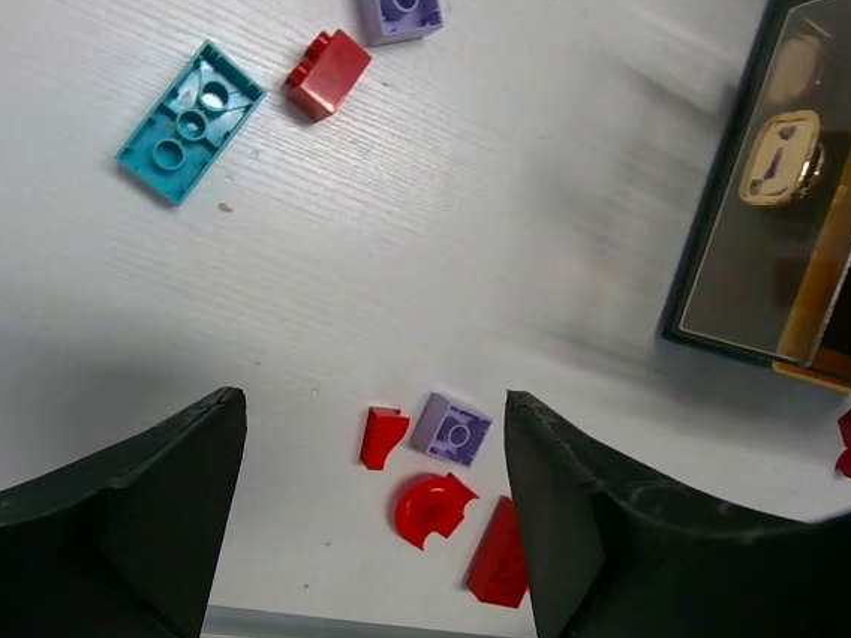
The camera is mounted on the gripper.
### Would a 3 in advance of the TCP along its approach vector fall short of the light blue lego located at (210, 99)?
Yes

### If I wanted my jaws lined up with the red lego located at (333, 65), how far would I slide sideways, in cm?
2.2 cm to the left

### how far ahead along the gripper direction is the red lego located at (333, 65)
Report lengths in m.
0.172 m

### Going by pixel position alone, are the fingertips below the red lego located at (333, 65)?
Yes

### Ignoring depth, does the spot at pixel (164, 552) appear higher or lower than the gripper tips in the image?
Lower

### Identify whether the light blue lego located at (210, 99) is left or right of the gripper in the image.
Left

